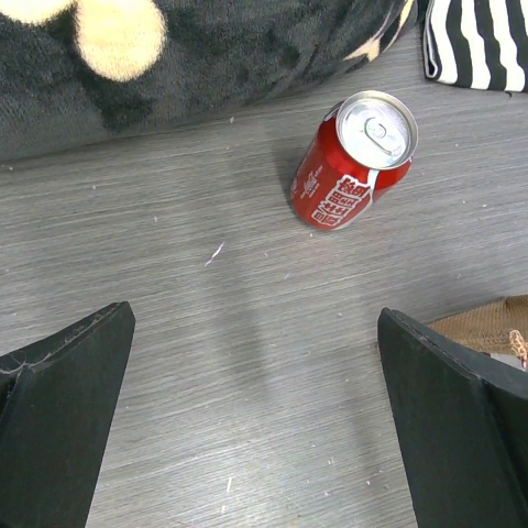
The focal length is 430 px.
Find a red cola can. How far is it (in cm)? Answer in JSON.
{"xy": [354, 160], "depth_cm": 26.1}
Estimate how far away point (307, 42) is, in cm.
26.7
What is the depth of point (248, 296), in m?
0.35
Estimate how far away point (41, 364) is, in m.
0.09
